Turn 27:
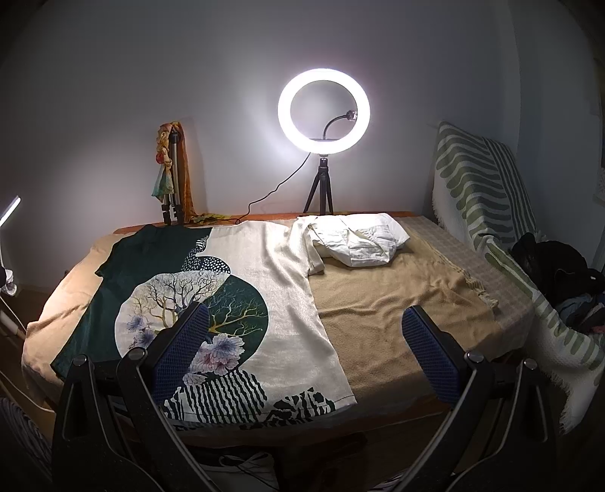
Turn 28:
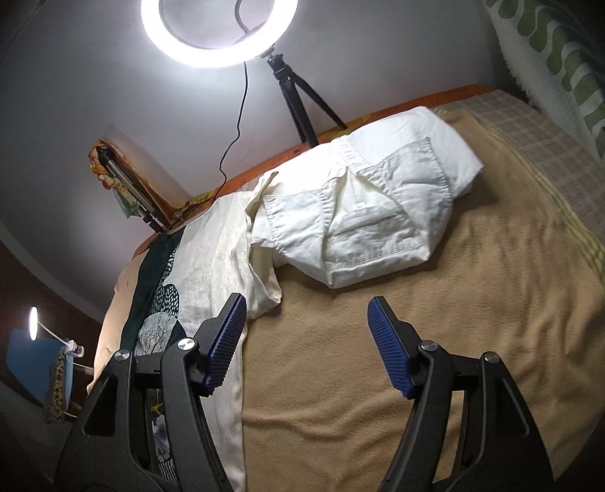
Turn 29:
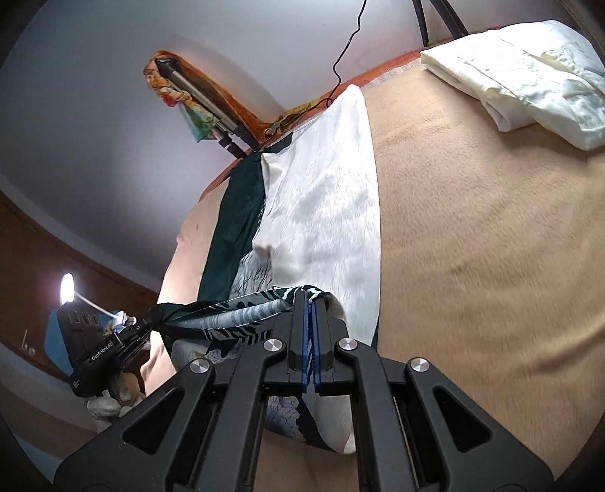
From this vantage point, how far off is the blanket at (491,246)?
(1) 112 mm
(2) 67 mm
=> (1) 112 mm
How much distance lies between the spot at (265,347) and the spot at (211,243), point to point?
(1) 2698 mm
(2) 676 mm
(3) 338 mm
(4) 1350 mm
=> (3) 338 mm
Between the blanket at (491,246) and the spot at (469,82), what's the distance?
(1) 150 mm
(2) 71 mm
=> (1) 150 mm
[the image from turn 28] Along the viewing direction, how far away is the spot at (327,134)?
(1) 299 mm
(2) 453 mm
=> (2) 453 mm
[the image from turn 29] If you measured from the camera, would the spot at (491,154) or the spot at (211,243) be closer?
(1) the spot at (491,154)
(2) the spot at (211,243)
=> (1) the spot at (491,154)
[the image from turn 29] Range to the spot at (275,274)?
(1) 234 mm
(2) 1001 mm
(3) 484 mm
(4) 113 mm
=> (1) 234 mm
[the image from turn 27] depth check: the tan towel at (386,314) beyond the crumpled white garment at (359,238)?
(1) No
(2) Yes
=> (1) No
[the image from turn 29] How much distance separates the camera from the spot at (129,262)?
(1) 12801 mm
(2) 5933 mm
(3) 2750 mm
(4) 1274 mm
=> (4) 1274 mm
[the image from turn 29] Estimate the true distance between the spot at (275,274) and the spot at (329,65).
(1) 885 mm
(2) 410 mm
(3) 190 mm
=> (2) 410 mm
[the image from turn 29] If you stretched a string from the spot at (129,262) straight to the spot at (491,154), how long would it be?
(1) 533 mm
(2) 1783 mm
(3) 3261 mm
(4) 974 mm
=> (2) 1783 mm
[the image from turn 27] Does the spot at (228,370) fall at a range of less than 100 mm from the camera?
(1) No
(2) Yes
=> (1) No
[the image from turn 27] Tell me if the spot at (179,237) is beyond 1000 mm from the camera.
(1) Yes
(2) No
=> (2) No
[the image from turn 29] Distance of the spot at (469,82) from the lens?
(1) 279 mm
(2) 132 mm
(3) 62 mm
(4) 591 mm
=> (2) 132 mm
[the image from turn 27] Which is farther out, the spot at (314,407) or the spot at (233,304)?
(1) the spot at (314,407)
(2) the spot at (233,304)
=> (2) the spot at (233,304)
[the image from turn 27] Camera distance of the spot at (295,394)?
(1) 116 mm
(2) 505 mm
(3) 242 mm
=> (3) 242 mm
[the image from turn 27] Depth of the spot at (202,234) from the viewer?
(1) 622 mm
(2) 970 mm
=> (1) 622 mm
